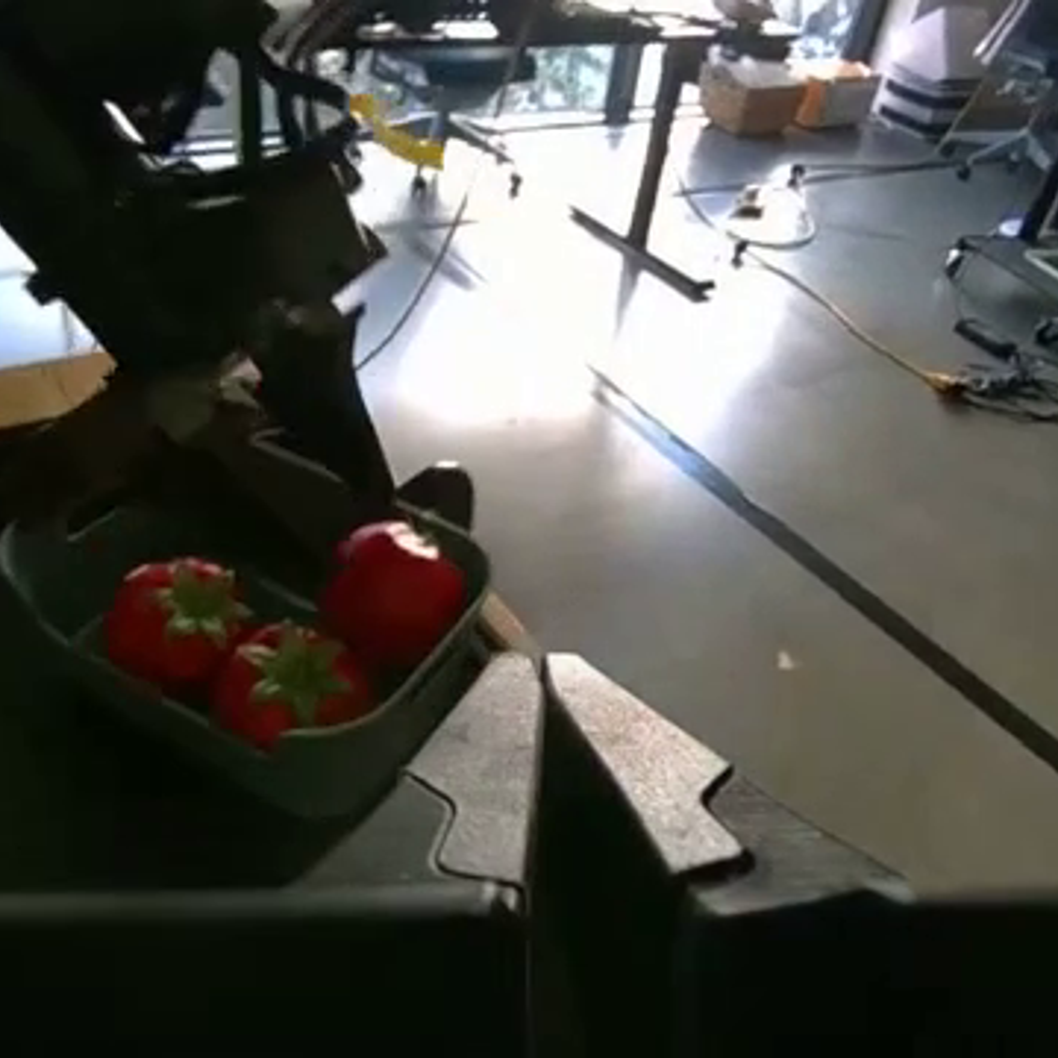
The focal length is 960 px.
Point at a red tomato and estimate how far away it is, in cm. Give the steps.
Position in the image: (289, 686)
Endpoints: (212, 707), (353, 658)
Size in pixels = sqrt((353 - 212)^2 + (707 - 658)^2) = 149 px
Real size ≈ 6.2 cm
Depth = focal length * real size / size in pixels = 960 * 6.2 / 149 = 39.9 cm
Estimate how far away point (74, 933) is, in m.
0.04
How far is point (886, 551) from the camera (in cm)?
209.0
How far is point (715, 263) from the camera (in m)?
3.29
